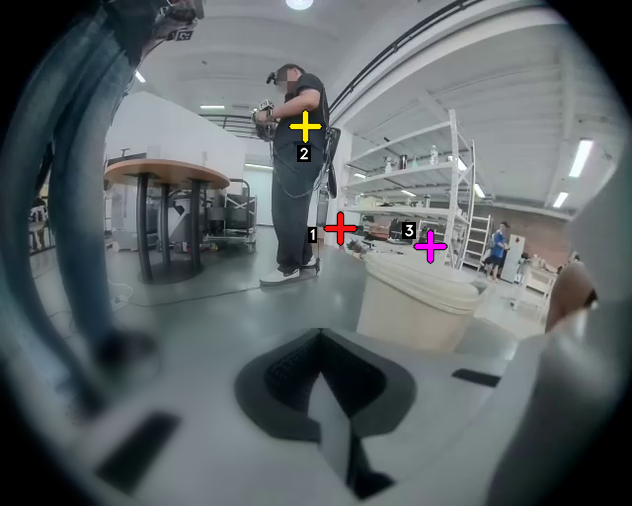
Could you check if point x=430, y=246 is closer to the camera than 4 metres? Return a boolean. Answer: true
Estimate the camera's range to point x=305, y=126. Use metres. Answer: 0.8 metres
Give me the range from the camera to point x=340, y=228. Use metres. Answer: 2.7 metres
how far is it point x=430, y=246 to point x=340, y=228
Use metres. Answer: 1.5 metres
